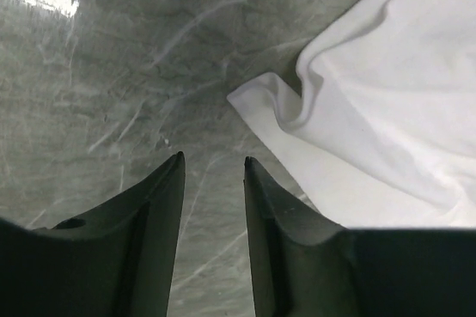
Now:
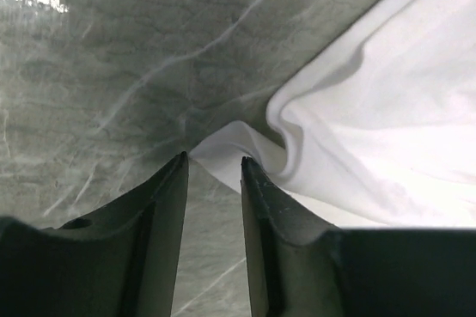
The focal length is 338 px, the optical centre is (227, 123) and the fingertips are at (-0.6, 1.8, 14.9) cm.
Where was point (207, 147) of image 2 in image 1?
[242, 93]
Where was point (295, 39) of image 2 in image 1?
out of view
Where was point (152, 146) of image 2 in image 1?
[195, 87]
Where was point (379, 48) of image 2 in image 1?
[399, 9]
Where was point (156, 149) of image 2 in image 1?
[198, 92]
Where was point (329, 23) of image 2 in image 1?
out of view
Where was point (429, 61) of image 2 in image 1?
[442, 24]
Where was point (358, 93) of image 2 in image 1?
[380, 48]
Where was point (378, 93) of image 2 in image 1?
[397, 50]
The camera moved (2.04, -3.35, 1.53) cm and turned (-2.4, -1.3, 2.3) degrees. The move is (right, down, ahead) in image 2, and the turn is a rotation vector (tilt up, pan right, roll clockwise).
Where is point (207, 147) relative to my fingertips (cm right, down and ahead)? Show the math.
Same point in image 1: (242, 93)
Lens distortion: small
Without the rotation = (242, 93) rotated by (2.4, 1.3, -2.3) degrees = (248, 78)
Parallax in y = 78 - 147 = -69 px
Pixels from centre = 78 - 123 = -45 px
Depth = (focal length * move down - pixels from centre * move ahead) / parallax = (338 * (-3.35) - (-45) * 1.53) / (-69) = (-1132.3 - (-68.85)) / (-69) = -1063.45 / (-69) = 15.4 cm
Right of the camera = (x - centre x) * depth / focal length = (207 - 227) * 15.4 / 338 = -0.9 cm
Down from the camera = (y - centre y) * depth / focal length = (147 - 123) * 15.4 / 338 = 1.1 cm
Offset = (right, down, depth) - fingertips = (-0.9, 1.1, 15.4) - (-0.6, 1.8, 14.9) = (-0.3, -0.7, 0.5) cm
Is that point where the fingertips would close? maybe
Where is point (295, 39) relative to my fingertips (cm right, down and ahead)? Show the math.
Same point in image 1: out of view, so can't triangulate
Estimated depth ≈ 13.3 cm
Right of the camera = (x - centre x) * depth / focal length = (295 - 227) * 13.3 / 338 = 2.7 cm
Down from the camera = (y - centre y) * depth / focal length = (39 - 123) * 13.3 / 338 = -3.3 cm
Offset = (right, down, depth) - fingertips = (2.7, -3.3, 13.3) - (-0.6, 1.8, 14.9) = (3.3, -5.1, -1.6) cm
Is that point where the fingertips would close? no
